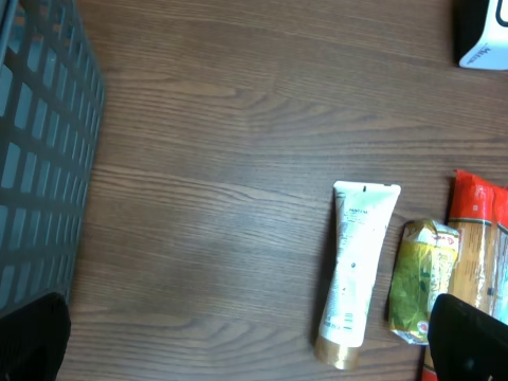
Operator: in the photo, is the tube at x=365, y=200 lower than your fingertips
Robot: no
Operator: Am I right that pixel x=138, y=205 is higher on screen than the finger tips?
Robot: yes
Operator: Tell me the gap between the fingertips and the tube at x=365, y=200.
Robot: 33.4 centimetres
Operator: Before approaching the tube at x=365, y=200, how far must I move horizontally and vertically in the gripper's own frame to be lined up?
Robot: right: 14.0 centimetres, down: 11.2 centimetres
